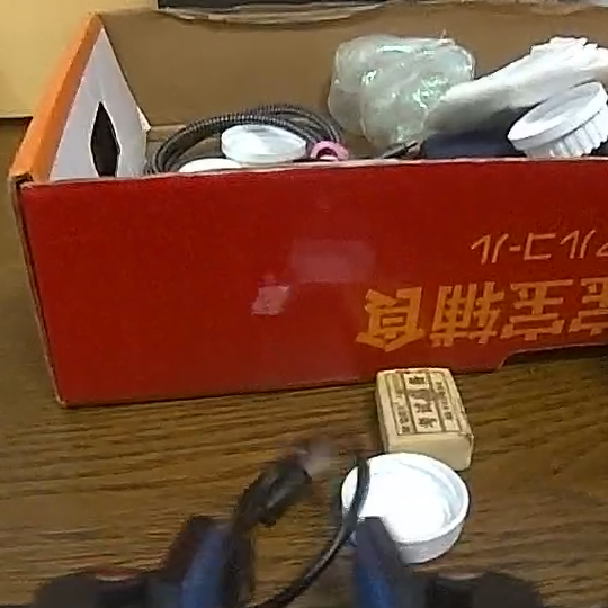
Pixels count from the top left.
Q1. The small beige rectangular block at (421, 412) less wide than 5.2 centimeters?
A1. yes

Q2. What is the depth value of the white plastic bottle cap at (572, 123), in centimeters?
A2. around 28.6 centimeters

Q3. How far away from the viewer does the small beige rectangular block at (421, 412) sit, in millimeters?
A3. around 219 millimeters

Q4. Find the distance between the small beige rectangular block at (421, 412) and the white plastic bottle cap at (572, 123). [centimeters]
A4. around 13.6 centimeters

